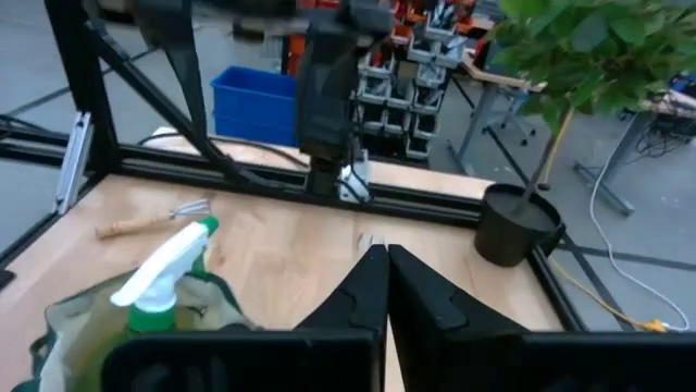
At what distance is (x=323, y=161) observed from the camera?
58.7 centimetres

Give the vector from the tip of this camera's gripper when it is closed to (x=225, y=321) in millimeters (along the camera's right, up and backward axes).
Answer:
(-102, -71, -148)

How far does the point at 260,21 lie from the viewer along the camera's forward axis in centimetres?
24.0

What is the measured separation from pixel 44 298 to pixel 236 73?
227.0cm

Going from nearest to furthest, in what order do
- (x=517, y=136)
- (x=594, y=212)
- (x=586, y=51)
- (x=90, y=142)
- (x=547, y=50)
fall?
(x=586, y=51)
(x=547, y=50)
(x=90, y=142)
(x=594, y=212)
(x=517, y=136)

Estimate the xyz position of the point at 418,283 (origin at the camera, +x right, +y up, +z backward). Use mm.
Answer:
(15, -18, -76)

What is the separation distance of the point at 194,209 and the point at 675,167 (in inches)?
181.51

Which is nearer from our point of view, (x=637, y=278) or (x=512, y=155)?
(x=637, y=278)

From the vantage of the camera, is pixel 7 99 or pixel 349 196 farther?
pixel 7 99

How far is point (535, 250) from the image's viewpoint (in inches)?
23.00

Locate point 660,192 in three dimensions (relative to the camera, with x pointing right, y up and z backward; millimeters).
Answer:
(2670, 70, -2995)

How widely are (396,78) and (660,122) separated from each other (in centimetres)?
182.7

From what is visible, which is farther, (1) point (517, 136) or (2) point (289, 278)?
(1) point (517, 136)

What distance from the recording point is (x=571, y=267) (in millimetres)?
1992

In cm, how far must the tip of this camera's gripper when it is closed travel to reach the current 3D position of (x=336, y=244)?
44.4

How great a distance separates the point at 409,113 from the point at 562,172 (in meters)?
1.676

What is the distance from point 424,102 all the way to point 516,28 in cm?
186.8

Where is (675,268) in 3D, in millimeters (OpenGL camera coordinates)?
(2003, -418, -2143)

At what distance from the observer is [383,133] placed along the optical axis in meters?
2.303

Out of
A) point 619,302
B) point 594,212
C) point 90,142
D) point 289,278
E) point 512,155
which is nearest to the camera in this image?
point 289,278

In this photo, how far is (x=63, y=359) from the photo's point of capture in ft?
0.724

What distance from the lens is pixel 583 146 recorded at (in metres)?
3.616

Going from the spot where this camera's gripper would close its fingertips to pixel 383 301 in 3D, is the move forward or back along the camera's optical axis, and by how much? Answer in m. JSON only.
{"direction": "back", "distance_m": 0.039}

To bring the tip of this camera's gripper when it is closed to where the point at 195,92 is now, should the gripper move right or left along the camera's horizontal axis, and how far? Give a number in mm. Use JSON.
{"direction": "left", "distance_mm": 105}

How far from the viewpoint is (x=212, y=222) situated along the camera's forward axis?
0.286 metres

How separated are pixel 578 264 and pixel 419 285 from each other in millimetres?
2368

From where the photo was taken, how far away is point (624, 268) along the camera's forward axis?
6.767 ft
